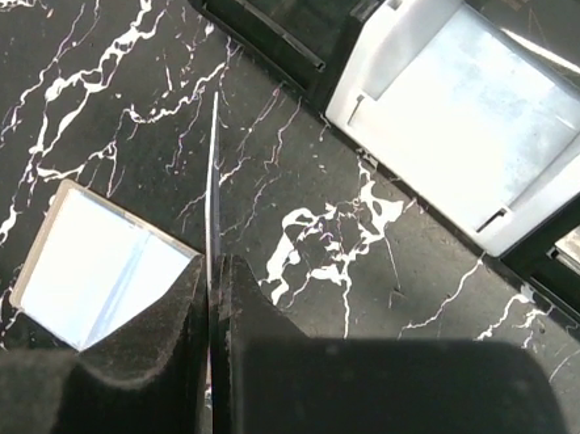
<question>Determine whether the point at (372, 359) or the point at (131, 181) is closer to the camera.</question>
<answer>Of the point at (372, 359) and the point at (131, 181), the camera is closer to the point at (372, 359).</answer>
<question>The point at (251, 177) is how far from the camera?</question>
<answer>The distance between the lens and the point at (251, 177) is 338mm.</answer>
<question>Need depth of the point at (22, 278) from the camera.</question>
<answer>From where the picture was taken, the point at (22, 278) is about 366mm away.</answer>
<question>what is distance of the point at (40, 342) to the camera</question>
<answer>The distance between the lens and the point at (40, 342) is 365mm.</answer>
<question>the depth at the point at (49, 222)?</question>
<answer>The point at (49, 222) has a depth from the camera of 369mm.</answer>
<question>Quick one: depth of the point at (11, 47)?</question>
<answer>The point at (11, 47) sits 392mm from the camera.</answer>
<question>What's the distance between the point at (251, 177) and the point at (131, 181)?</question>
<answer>A string stretched from the point at (251, 177) to the point at (131, 181) would measure 89mm.</answer>
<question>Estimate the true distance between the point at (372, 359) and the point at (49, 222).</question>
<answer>The direct distance between the point at (372, 359) and the point at (49, 222) works out to 382mm.</answer>
